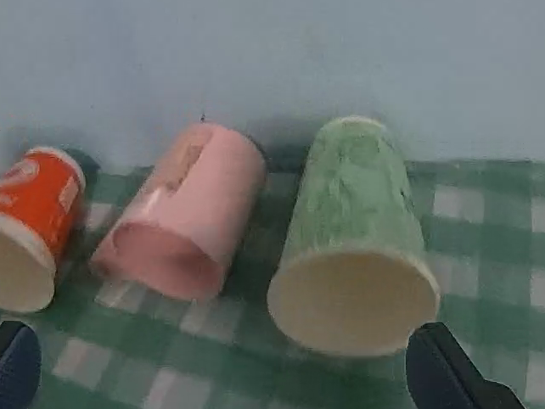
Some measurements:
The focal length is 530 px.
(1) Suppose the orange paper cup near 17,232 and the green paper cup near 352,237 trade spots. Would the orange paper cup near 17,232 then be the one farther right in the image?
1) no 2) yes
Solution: 2) yes
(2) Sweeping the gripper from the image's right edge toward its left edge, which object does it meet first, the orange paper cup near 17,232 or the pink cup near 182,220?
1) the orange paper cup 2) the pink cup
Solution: 2) the pink cup
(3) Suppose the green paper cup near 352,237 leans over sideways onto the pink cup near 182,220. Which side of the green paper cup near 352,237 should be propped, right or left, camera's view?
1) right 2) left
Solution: 2) left
